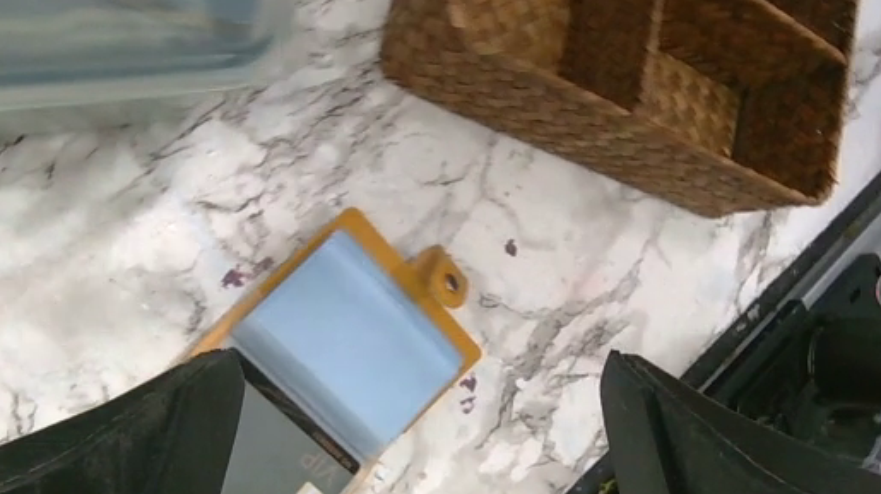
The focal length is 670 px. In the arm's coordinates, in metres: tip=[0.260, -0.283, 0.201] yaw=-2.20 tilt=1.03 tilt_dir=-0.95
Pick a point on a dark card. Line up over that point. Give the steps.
Dark card: at (283, 477)
Spot straight below the gripper: (259, 352)
Offset right in the image ≈ 0.012 m
Offset up in the image ≈ -0.057 m
Image right, in the arm's axes = (cos(yaw), sin(yaw)) = (cos(-2.20), sin(-2.20)) = (-0.589, -0.808)
Image up, in the arm's axes = (-sin(yaw), cos(yaw)) = (0.808, -0.589)
Move = offset right × image right + offset up × image up = 0.012 × (-0.589, -0.808) + (-0.057) × (0.808, -0.589) = (-0.053, 0.024) m
New position = tip + move = (0.260, -0.283) + (-0.053, 0.024) = (0.207, -0.259) m
Distance to move = √((-0.053)² + 0.024²) = 0.058 m
Lined up before moving (within 0.02 m)? 0.058 ≥ 0.02, so no
